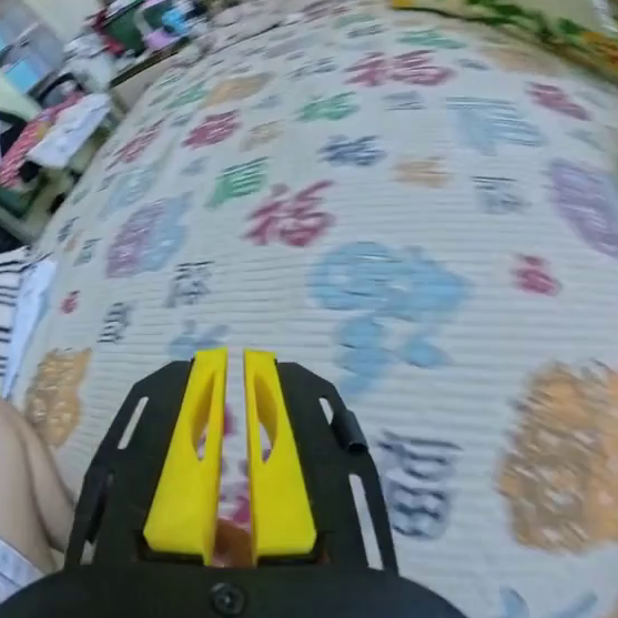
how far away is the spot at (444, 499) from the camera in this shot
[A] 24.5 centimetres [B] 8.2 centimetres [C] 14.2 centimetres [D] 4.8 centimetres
[A]
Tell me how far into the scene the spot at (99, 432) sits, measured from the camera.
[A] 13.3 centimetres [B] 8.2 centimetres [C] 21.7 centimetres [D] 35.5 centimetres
[D]
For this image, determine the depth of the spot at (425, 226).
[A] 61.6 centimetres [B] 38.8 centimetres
[B]
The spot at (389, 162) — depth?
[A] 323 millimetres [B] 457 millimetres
[B]
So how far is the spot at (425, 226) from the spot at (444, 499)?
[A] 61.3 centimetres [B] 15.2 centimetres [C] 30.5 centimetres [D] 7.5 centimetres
[C]
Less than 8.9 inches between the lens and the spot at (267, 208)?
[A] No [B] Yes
[A]
